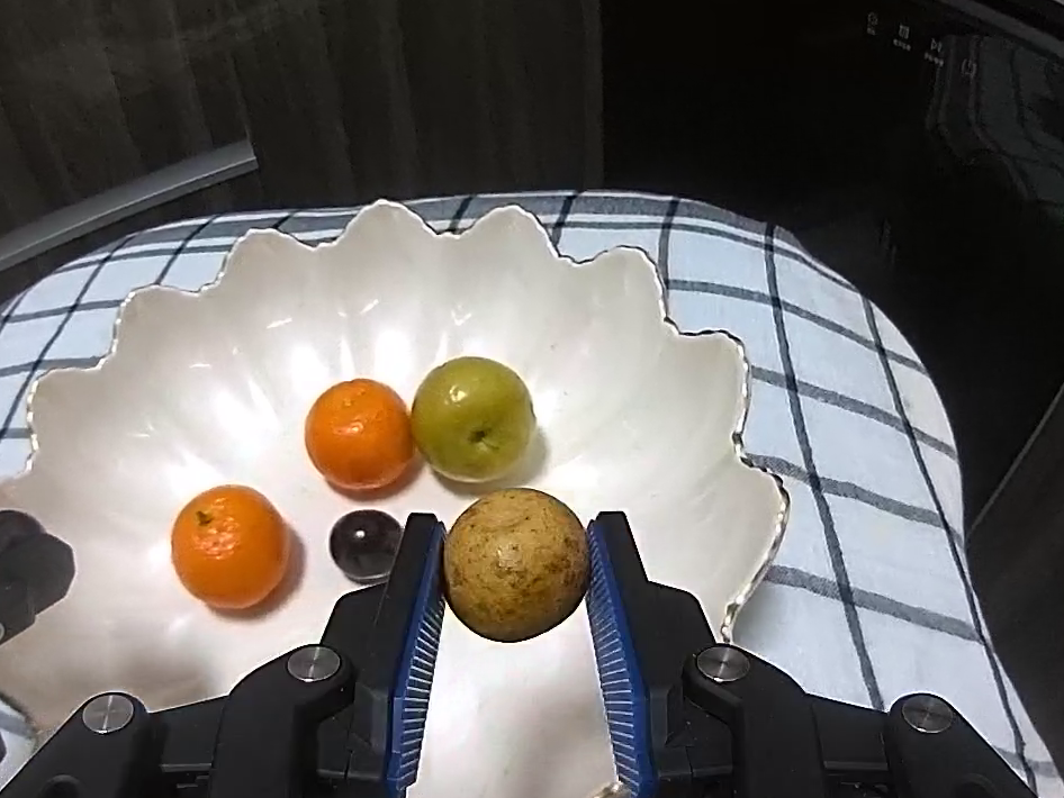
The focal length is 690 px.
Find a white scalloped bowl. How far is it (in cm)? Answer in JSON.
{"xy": [651, 382], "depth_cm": 25.4}
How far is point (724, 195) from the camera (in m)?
0.648
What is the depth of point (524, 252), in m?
0.296
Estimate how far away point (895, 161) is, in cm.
43.5
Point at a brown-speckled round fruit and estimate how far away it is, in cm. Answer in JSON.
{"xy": [516, 564], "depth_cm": 10.5}
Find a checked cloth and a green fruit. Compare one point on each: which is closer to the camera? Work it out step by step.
Checked cloth: at (831, 382), depth ≈ 29.6 cm
Green fruit: at (474, 418), depth ≈ 24.8 cm
Comparison: 24.8 < 29.6
Answer: green fruit
